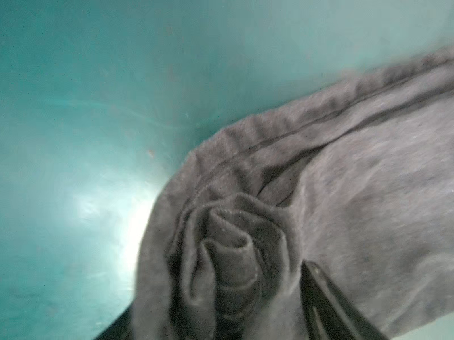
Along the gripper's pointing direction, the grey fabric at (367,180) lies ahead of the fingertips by 6 cm.
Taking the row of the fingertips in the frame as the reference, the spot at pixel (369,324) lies below it.
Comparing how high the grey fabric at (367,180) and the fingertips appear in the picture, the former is higher.
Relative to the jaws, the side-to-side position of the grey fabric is 9 cm to the right.
